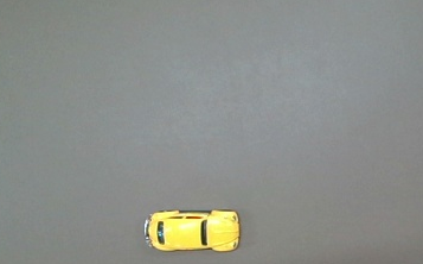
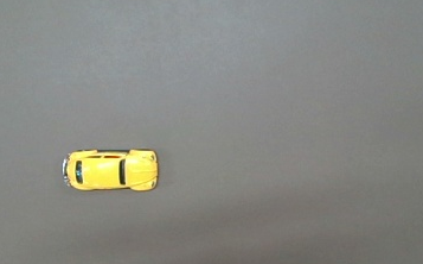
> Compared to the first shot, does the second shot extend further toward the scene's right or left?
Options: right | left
right
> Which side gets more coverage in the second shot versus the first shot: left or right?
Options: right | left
right
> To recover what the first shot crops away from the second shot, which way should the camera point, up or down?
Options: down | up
down
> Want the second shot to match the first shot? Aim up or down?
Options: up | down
up
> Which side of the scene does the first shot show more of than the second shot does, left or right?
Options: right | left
left
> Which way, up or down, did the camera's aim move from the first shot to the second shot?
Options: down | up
down
